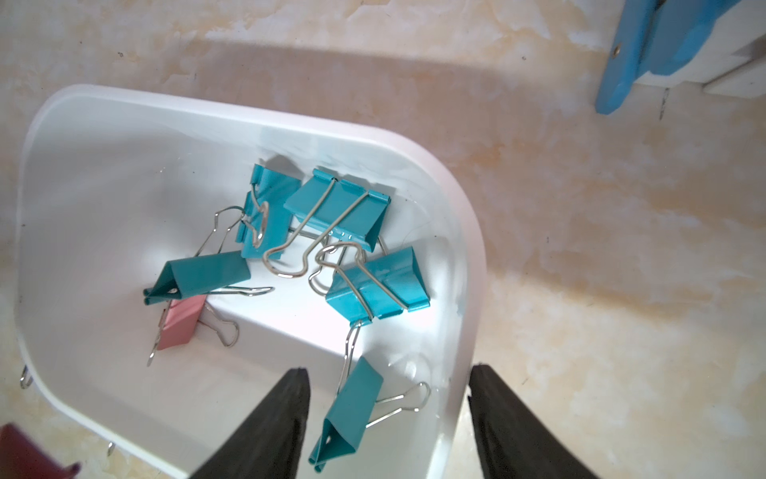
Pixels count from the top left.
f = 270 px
Question: how wide is the teal binder clip @ (272, 187), more than 5 cm? True or false?
Answer: False.

Question: What's the z-distance of the teal binder clip @ (272, 187) from the camera, in cm?
Answer: Roughly 17.7 cm.

